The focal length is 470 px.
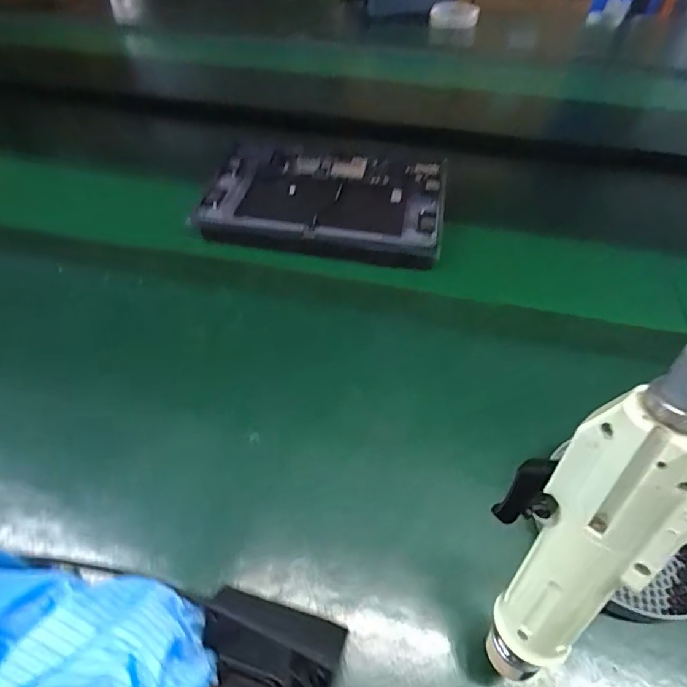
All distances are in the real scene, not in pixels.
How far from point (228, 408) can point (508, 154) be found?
51.4 centimetres

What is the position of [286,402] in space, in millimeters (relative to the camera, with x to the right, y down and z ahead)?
(-70, 73, 580)

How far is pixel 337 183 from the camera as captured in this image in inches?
21.04

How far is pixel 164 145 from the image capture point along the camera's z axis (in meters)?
0.795

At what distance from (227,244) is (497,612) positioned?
15.72 inches

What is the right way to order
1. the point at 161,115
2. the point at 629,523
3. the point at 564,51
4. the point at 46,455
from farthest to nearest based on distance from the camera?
the point at 564,51
the point at 161,115
the point at 46,455
the point at 629,523

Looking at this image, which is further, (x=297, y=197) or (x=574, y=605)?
(x=297, y=197)

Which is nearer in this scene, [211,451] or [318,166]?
[318,166]

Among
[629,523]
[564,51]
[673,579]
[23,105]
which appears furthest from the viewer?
[564,51]

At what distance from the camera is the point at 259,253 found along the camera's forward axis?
18.99 inches

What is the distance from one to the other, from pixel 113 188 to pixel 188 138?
16.1 centimetres

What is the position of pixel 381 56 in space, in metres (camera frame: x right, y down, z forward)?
(0.065, -0.494, 0.805)

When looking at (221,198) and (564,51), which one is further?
(564,51)

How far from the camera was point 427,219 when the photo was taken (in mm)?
480

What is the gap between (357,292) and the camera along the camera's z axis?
46.0cm

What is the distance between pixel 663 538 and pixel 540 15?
1504mm

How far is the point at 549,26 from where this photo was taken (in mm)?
1251

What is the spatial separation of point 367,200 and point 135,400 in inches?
14.98

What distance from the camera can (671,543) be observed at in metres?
0.152

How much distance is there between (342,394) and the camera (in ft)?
1.867

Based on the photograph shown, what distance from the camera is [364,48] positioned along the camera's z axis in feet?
2.550

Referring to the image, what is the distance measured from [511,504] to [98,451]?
22.27 inches

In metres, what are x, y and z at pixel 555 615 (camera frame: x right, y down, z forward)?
(0.088, 0.113, 0.194)
